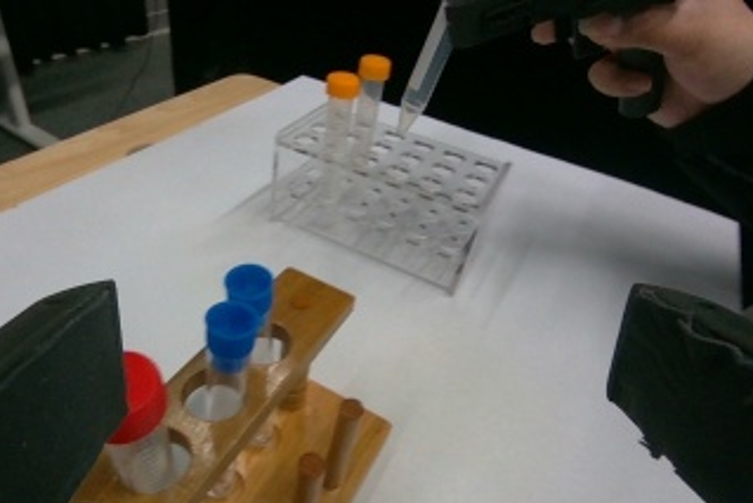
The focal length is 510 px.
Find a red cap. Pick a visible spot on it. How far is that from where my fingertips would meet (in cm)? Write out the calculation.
Where the fingertips would meet: at (362, 318), depth ≈ 11.4 cm
Red cap: at (147, 388), depth ≈ 12.3 cm
Ahead = object depth − fingertip depth = 12.3 − 11.4 = 0.9 cm
Right of the fingertips ≈ -5.1 cm
Down from the fingertips ≈ 1.8 cm
Distance = √(ahead² + right² + down²) = √(0.9² + (-5.1)² + 1.8²) = 5.5 cm
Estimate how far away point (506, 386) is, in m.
0.306
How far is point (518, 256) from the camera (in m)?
0.407
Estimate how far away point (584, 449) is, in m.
0.277
